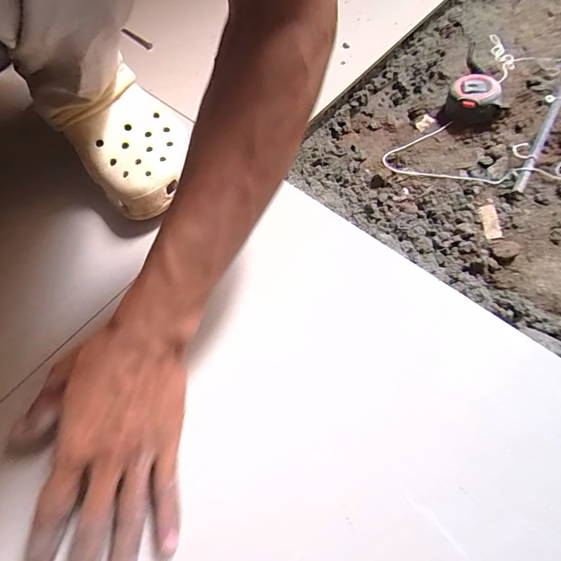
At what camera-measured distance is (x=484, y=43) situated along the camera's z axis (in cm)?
56.0

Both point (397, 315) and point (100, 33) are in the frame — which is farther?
point (397, 315)

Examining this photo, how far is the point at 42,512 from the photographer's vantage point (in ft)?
0.84

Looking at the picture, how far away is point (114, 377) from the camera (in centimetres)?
26.0

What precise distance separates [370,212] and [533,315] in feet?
0.61

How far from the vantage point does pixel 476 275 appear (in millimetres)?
389

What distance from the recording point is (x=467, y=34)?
570mm

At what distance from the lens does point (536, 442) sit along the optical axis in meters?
0.40

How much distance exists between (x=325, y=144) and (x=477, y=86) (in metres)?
0.20

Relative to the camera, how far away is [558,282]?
384 mm

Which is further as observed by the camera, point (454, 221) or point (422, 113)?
point (422, 113)

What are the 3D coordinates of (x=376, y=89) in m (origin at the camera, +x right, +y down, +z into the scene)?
(0.127, -0.253, 0.511)

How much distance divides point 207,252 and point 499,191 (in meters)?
0.36

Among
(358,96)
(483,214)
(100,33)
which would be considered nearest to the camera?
(100,33)

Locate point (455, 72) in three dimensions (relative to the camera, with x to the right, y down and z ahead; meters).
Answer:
(0.239, -0.284, 0.525)

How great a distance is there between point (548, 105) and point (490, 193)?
0.16m

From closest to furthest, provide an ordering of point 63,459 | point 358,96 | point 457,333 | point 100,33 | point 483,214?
point 100,33
point 63,459
point 457,333
point 483,214
point 358,96

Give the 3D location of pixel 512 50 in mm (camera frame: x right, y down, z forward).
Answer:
(312, -310, 518)

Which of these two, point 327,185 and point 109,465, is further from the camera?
point 327,185

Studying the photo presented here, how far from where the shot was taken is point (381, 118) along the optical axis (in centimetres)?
49.9

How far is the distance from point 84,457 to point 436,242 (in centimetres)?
36.8

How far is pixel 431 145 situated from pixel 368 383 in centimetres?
31.4

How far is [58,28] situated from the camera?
0.701ft
